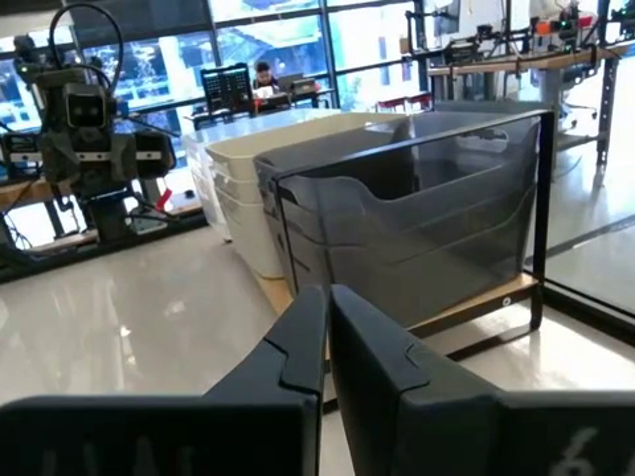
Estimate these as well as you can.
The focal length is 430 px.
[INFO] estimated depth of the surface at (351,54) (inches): 158.5
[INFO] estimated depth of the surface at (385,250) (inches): 10.5
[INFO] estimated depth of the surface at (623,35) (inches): 137.2
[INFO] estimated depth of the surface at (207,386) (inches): 14.4
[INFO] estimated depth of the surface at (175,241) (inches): 28.6
